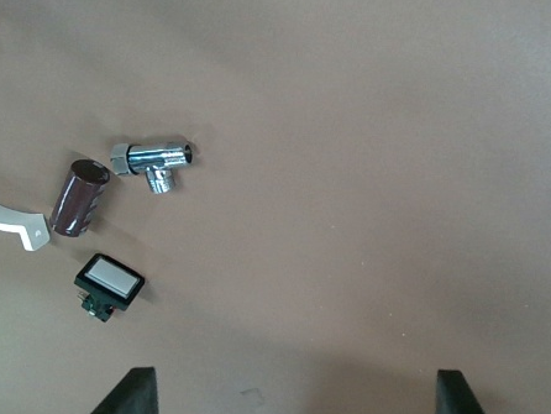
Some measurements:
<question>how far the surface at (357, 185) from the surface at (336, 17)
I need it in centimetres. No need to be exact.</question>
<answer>12 centimetres</answer>
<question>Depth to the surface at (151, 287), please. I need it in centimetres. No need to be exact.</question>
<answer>46 centimetres</answer>
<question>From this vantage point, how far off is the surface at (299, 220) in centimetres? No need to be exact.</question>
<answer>39 centimetres</answer>
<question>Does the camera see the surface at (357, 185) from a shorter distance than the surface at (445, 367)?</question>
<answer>yes</answer>
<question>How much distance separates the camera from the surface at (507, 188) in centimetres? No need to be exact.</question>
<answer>34 centimetres</answer>
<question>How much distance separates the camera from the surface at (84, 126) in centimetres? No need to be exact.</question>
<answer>39 centimetres</answer>
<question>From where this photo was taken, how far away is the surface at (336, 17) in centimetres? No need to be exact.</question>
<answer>32 centimetres</answer>
